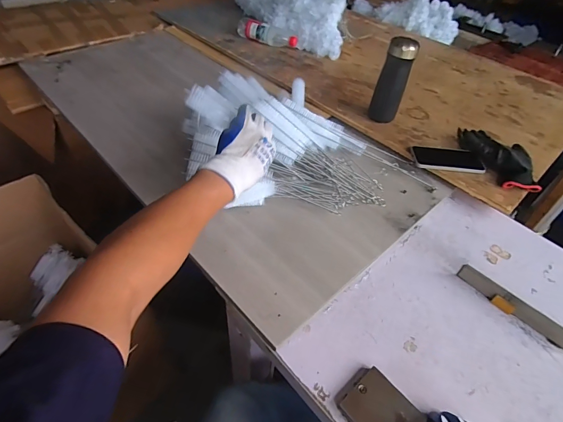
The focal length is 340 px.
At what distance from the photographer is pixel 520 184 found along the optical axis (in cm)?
75.5

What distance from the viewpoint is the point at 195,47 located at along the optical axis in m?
1.20

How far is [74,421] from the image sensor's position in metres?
0.21

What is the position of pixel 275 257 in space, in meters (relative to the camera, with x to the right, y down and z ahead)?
(-0.011, 0.085, 0.629)

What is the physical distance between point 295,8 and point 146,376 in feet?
4.32

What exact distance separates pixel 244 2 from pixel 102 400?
1570 mm

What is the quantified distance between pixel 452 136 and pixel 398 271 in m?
0.46

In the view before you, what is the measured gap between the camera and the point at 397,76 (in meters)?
0.84

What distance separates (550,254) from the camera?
0.71 m

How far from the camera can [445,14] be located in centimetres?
141.3

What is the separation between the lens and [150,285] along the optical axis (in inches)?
13.22

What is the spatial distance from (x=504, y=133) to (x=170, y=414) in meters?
1.31

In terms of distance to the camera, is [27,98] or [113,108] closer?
[113,108]

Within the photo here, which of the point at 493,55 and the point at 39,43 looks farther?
the point at 493,55

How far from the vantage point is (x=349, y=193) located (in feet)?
2.36

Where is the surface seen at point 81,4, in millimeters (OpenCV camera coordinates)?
(-786, -811, 1349)

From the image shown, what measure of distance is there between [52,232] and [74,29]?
730 mm

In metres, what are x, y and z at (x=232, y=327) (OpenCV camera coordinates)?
(-0.106, 0.251, 0.738)

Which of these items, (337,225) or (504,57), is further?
(504,57)

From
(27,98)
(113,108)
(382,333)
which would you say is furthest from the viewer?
(27,98)

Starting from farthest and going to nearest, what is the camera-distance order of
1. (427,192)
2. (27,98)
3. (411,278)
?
(27,98) → (427,192) → (411,278)

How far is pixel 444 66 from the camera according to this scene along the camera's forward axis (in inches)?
48.69

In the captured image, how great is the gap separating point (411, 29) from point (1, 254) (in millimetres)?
1766
